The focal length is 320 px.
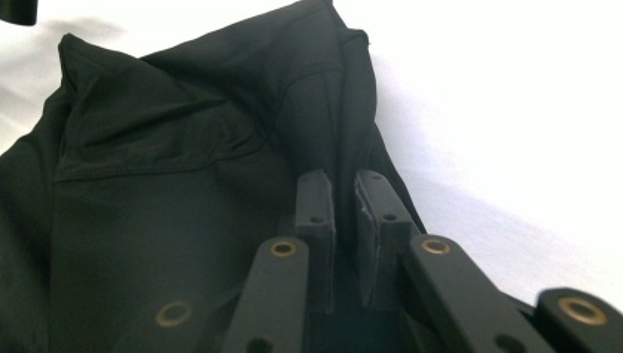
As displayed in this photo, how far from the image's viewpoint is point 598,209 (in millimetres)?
142

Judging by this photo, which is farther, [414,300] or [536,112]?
[536,112]

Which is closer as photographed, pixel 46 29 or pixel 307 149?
pixel 307 149

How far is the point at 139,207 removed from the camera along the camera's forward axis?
0.17 m

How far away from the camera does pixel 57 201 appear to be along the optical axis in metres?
0.17

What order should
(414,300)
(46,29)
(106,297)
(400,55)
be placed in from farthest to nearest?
(46,29)
(400,55)
(106,297)
(414,300)

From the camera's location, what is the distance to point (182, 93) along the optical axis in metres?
0.20

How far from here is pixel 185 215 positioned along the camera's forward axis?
0.16m

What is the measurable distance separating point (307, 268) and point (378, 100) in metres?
0.15

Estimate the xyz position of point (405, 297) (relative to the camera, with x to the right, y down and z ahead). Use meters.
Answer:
(0.021, 0.027, 0.072)

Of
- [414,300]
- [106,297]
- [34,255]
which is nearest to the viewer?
[414,300]

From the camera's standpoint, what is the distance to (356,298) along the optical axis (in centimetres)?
10.3

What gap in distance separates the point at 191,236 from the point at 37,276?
3.28 inches

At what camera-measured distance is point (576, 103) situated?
169mm

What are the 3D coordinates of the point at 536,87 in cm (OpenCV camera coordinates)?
(12.4, -4.9, 17.8)

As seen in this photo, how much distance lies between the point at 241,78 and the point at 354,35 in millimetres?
66

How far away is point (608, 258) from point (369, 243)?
120 millimetres

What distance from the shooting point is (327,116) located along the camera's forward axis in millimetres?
140

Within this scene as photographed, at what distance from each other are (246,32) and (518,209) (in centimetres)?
16.8

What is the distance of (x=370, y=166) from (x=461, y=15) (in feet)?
0.47

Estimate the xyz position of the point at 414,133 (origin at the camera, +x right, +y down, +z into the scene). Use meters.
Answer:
(0.056, -0.024, 0.176)

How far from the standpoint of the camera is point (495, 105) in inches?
6.97

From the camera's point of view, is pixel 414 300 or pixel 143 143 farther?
pixel 143 143
